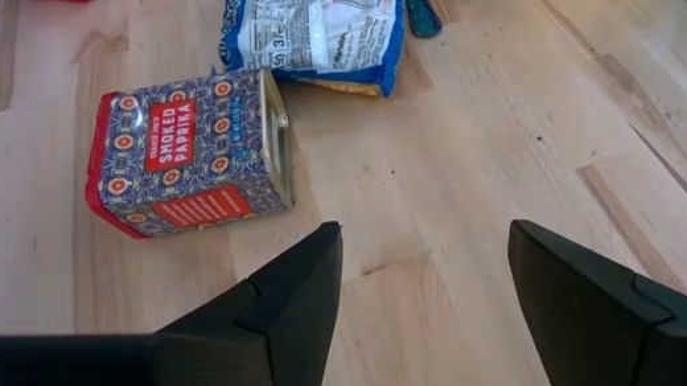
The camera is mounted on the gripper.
Lateral offset direction of the blue snack bag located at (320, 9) relative to the TCP: left or right?
A. left
B. right
Answer:
A. left
whats the distance to the smoked paprika tin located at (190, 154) from the gripper fingers
A. 0.070 m
B. 0.037 m
C. 0.131 m
D. 0.247 m
Answer:
C. 0.131 m
From the gripper's perspective, how far above or below its aim is the blue snack bag?
A. down: 0.056 m
B. up: 0.056 m
Answer:
B. up: 0.056 m
